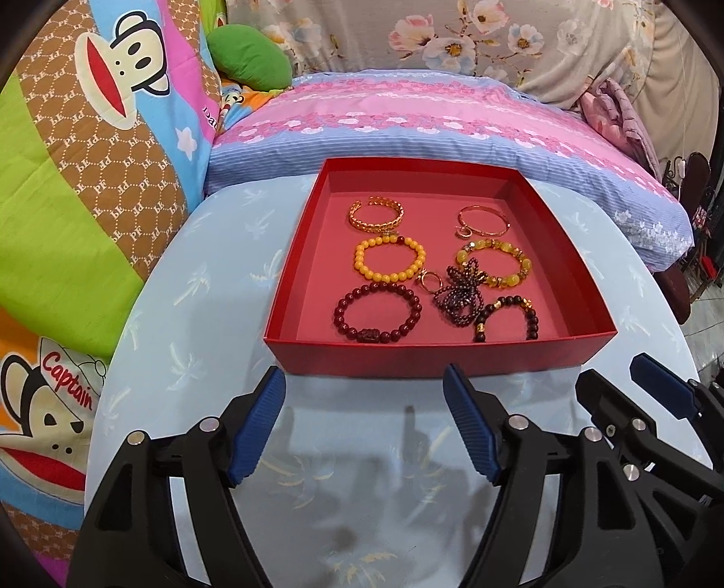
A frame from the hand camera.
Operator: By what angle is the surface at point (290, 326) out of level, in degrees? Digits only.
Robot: 86
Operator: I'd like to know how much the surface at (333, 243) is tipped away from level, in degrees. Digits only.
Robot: 1
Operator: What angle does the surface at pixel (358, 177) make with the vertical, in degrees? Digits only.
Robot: 5
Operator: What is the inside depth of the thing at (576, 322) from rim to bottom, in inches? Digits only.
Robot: 1.9
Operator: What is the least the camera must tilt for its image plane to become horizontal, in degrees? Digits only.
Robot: 39
